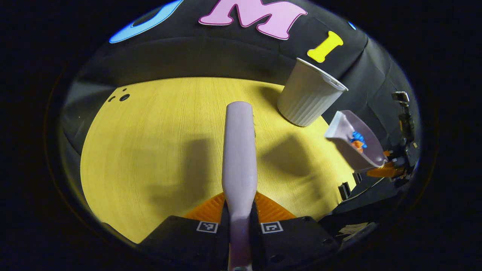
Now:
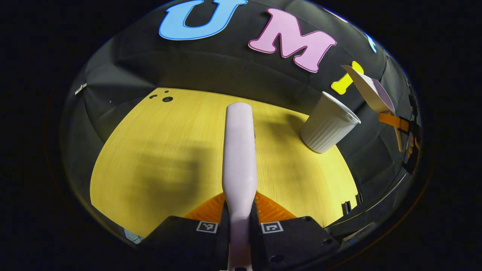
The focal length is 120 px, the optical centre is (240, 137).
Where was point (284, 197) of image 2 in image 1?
hidden
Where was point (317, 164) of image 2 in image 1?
[302, 140]
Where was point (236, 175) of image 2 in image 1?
moved
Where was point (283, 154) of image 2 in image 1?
hidden
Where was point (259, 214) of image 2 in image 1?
on the gripper
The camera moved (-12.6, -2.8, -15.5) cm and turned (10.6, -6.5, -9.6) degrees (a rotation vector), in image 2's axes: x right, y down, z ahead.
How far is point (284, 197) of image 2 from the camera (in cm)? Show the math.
Match in image 1: hidden, so can't triangulate
Depth ~ 28.2 cm
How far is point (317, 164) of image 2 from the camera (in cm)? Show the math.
Match in image 1: (302, 140)
Lens distortion: too large to triangulate
Depth ~ 41.8 cm
